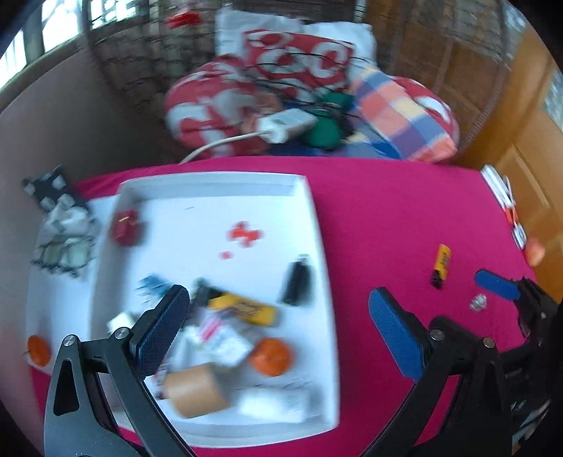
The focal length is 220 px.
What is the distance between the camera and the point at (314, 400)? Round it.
It's 18 centimeters away.
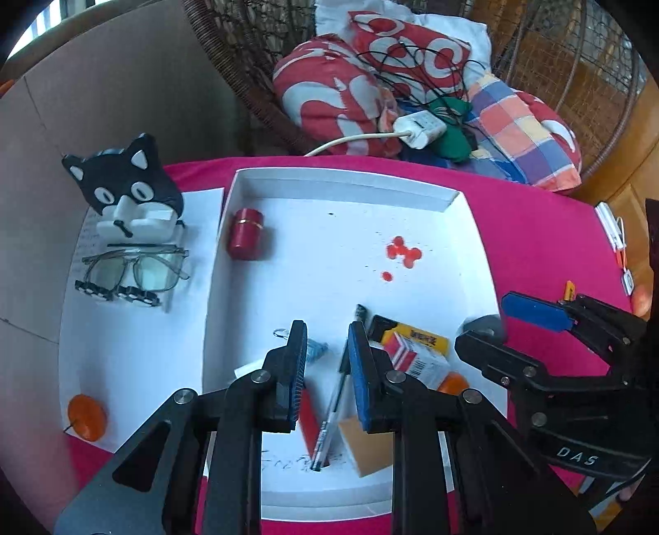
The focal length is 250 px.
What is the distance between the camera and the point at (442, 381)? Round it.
It's 18 centimeters away.
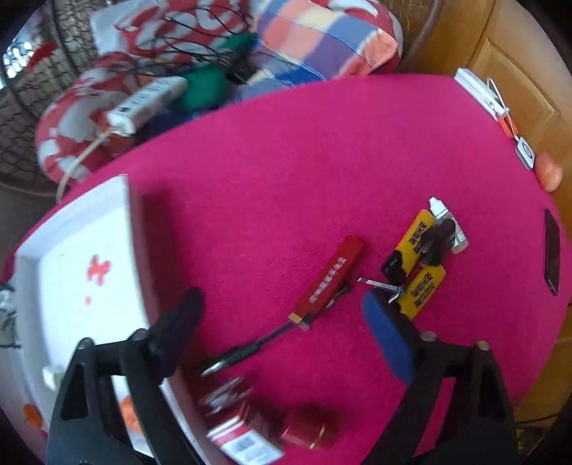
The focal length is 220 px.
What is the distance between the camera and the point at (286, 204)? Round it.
It's 20 centimeters away.
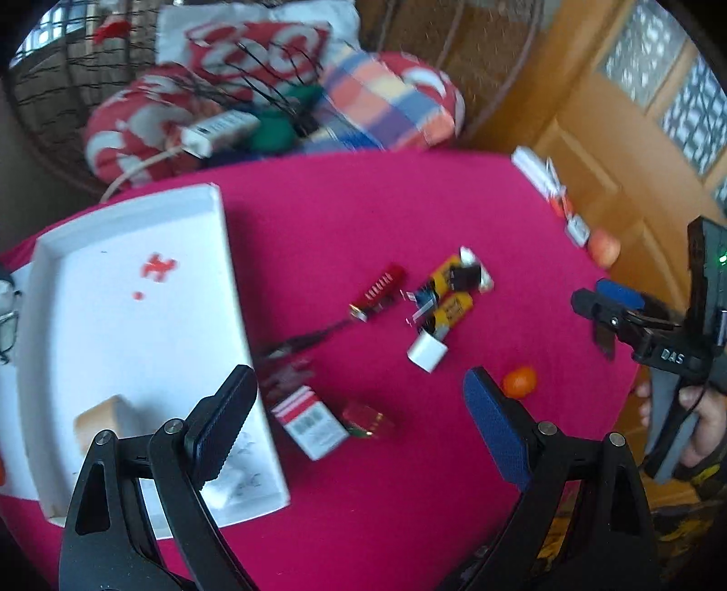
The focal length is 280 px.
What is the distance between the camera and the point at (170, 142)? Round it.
It's 28 centimeters away.
